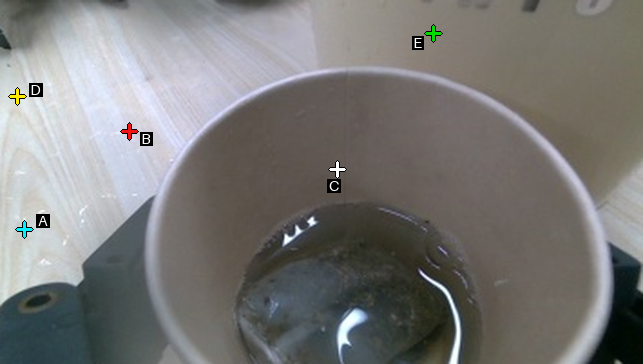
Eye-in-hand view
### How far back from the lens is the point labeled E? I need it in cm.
9.8

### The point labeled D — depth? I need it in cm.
23.8

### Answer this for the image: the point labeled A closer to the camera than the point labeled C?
no

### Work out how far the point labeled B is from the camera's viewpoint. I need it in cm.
20.8

